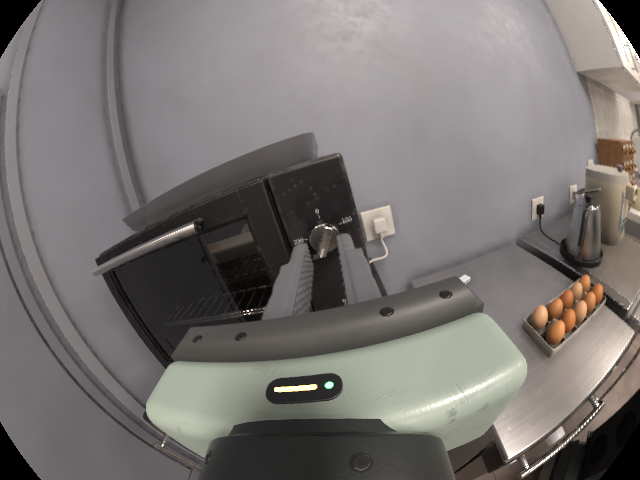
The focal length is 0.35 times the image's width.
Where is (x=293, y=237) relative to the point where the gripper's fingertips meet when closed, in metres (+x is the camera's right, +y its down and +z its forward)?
(-0.031, -0.013, 0.042)

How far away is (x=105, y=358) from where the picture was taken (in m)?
0.296

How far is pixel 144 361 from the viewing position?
0.413m

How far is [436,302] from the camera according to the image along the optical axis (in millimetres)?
61

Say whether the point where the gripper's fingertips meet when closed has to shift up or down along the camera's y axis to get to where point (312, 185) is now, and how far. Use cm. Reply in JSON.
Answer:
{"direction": "up", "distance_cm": 6.3}

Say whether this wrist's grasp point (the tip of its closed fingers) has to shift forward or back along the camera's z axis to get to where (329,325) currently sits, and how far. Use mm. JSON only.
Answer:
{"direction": "back", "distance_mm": 119}

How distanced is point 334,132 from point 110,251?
54.1 cm

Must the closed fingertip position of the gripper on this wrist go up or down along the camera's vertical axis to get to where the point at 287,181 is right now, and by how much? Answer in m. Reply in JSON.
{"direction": "up", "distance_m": 0.067}

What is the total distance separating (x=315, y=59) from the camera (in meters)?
0.443

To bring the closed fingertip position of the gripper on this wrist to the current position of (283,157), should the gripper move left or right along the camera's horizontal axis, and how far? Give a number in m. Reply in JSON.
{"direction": "left", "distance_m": 0.043}

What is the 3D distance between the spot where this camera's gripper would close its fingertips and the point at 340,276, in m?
0.067

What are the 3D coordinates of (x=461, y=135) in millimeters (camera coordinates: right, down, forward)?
(406, -300, 498)

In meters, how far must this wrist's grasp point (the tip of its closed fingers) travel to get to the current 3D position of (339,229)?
0.047

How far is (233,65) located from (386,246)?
26.67 inches

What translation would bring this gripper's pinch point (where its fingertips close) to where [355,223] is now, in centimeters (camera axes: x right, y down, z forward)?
(3.2, -2.7, 3.6)

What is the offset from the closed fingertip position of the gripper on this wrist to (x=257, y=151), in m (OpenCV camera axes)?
(-0.071, -0.105, 0.032)

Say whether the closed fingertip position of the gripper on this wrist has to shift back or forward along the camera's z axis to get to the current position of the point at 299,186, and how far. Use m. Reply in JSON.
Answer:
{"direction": "forward", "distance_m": 0.024}

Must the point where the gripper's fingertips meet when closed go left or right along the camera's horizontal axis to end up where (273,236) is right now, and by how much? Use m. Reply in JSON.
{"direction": "left", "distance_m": 0.052}

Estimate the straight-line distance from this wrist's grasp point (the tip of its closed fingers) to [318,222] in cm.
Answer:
4.0

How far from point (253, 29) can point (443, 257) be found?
894 mm
